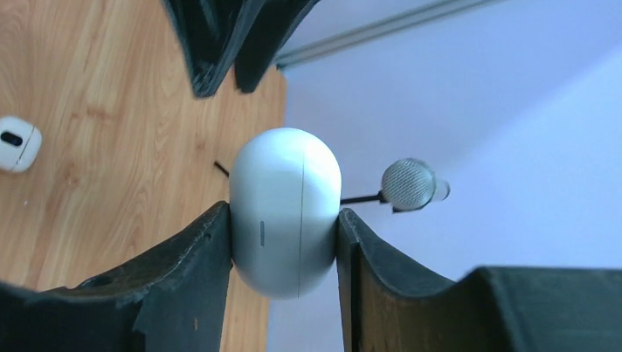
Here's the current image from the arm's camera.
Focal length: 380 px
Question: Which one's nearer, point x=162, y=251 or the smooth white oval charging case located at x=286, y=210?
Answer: point x=162, y=251

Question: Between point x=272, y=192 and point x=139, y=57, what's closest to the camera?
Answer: point x=272, y=192

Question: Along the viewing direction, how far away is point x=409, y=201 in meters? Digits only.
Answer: 0.33

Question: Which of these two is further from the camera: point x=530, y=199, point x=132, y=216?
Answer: point x=530, y=199

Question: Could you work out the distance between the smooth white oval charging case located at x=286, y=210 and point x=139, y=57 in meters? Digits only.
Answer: 0.51

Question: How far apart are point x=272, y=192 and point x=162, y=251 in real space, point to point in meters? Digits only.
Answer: 0.04

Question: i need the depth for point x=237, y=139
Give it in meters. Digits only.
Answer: 0.71

